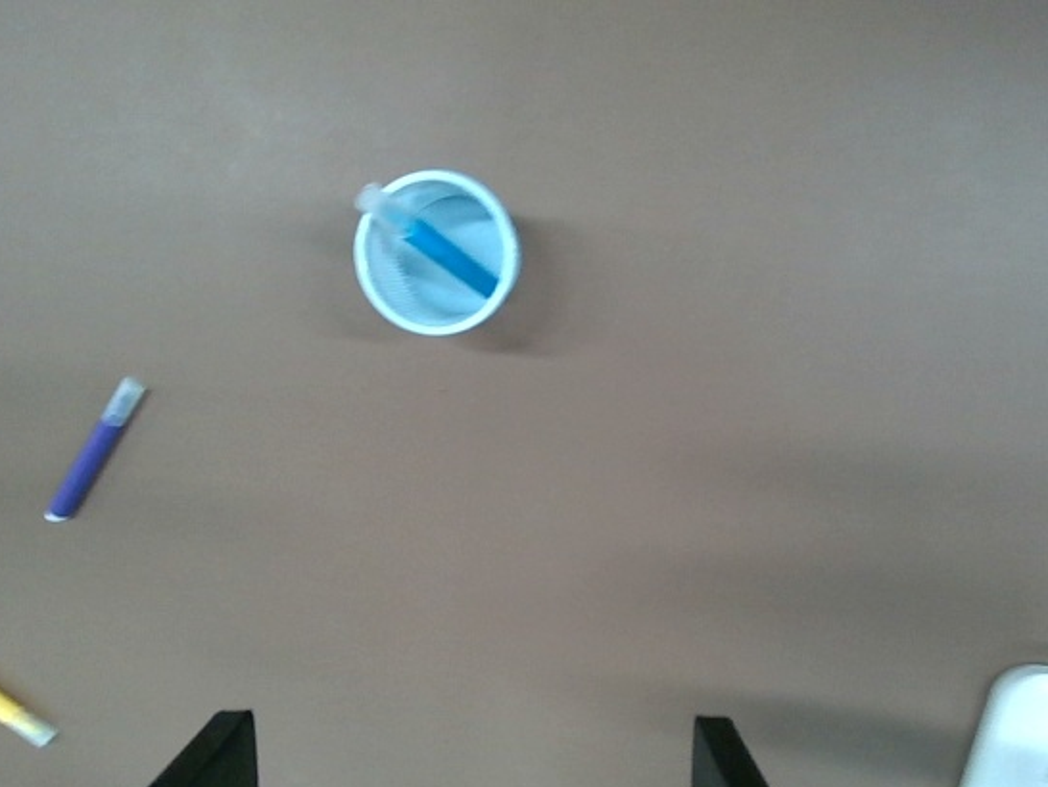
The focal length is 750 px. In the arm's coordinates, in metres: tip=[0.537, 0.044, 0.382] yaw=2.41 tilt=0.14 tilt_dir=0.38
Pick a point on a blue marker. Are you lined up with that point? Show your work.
Blue marker: pixel (444, 252)
Going straight down, the gripper lands at: (542, 419)
Error right in the image ≈ -0.058 m
Error up in the image ≈ 0.115 m
Image right, in the arm's axes = (cos(yaw), sin(yaw)) = (cos(2.41), sin(2.41)) = (-0.744, 0.668)
Image up, in the arm's axes = (-sin(yaw), cos(yaw)) = (-0.668, -0.744)
Move = error right × image right + error up × image up = -0.058 × (-0.744, 0.668) + 0.115 × (-0.668, -0.744) = (-0.034, -0.124) m
Target = tip + move = (0.537, 0.044) + (-0.034, -0.124) = (0.503, -0.080) m
Length of the move = √((-0.034)² + (-0.124)²) = 0.129 m
Lined up (within 0.02 m)? 0.129 ≥ 0.02, so no
